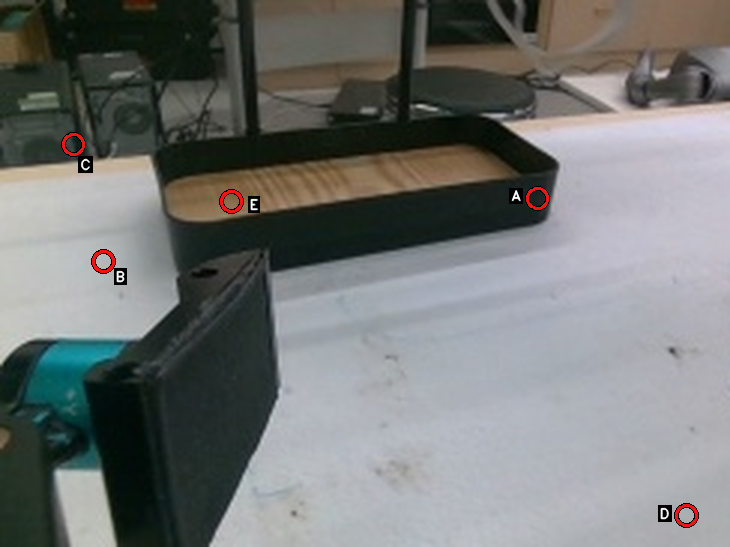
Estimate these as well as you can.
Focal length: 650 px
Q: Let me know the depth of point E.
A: 36.2 cm
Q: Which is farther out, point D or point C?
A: point C
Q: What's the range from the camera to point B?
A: 32.2 cm
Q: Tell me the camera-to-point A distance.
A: 34.2 cm
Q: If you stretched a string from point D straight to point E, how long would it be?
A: 26.7 cm
